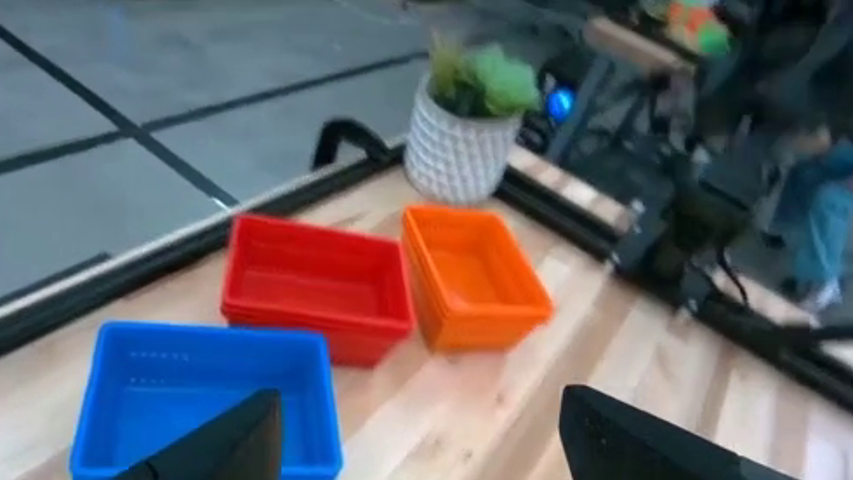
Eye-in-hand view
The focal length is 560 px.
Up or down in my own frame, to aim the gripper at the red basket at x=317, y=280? Down.
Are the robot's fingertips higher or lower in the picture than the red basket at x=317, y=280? Lower.
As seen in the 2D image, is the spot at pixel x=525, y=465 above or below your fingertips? Below.
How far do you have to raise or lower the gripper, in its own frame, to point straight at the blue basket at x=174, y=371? 4.9 inches down.
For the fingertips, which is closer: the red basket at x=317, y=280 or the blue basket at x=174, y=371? The blue basket.
